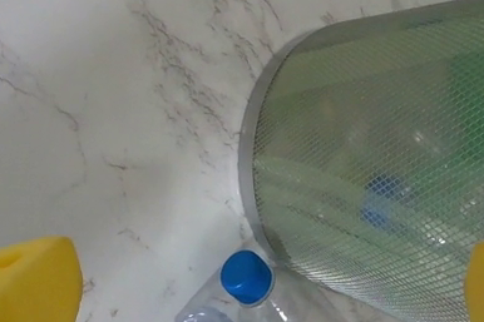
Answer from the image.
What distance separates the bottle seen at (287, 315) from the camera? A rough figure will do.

Somewhere near 33 centimetres.

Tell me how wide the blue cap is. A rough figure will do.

Approximately 3 centimetres.

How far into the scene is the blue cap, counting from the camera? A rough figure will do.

Approximately 31 centimetres.

